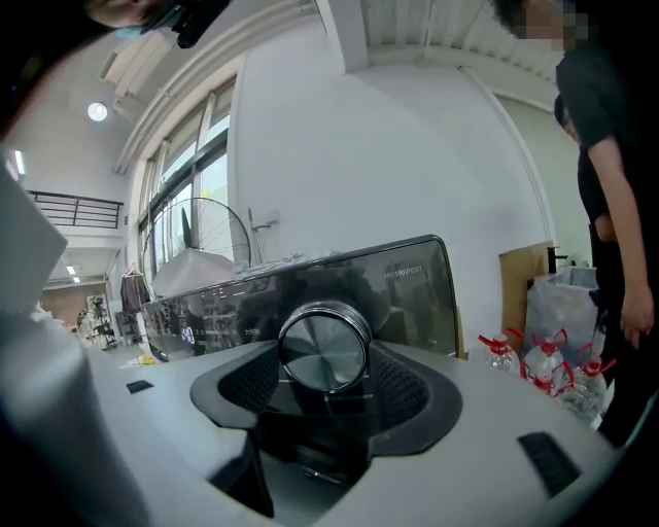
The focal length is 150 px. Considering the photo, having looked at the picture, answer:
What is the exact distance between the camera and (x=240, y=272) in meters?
0.28

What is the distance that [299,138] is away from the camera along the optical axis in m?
0.87

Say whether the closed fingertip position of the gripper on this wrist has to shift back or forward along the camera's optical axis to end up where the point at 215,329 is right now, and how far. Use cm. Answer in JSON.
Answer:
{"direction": "forward", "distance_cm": 2.5}

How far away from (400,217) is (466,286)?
1.814 ft

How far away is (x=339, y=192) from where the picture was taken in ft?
2.76

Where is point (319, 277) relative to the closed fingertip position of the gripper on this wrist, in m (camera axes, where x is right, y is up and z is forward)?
(0.001, 0.043, 0.009)

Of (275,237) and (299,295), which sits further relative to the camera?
(275,237)

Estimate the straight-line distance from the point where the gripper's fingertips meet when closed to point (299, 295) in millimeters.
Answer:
34

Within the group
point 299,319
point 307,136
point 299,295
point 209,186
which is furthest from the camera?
point 209,186

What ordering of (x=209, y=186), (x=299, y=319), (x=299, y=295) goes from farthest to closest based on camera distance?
(x=209, y=186) → (x=299, y=295) → (x=299, y=319)

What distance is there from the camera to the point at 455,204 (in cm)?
69.8

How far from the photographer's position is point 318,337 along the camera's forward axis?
9.4 cm

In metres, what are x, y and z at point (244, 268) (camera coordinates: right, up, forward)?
(-0.167, -0.008, 0.293)

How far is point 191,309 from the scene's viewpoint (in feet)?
0.47

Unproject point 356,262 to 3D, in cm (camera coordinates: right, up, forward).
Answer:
(2.1, 0.1, 11.2)

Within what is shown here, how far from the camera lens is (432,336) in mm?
99

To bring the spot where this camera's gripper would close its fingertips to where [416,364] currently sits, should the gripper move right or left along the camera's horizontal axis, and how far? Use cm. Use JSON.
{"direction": "right", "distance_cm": 4.5}

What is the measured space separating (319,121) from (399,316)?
124.4 cm

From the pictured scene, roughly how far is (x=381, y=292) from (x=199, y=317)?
186 mm

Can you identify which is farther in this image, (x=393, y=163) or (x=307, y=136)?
(x=307, y=136)

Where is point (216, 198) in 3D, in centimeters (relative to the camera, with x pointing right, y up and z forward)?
(-119.7, 71.4, 140.6)

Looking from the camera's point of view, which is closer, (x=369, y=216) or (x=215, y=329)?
(x=215, y=329)

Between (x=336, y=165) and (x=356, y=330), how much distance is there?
0.97 m

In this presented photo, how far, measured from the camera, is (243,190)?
98.2cm

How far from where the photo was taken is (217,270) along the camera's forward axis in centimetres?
27.6

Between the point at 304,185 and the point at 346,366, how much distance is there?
973mm

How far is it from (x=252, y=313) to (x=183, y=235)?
1.02 meters
